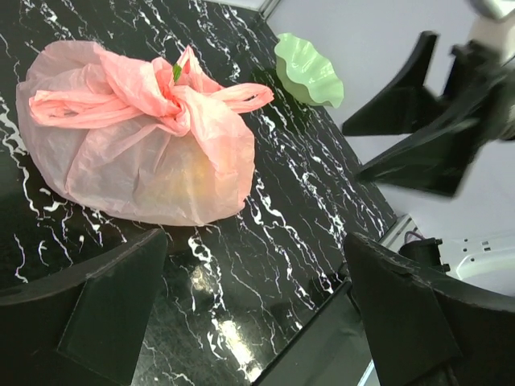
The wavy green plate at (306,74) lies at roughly 0.85 meters from the camera.
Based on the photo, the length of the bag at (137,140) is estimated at 0.26 meters.
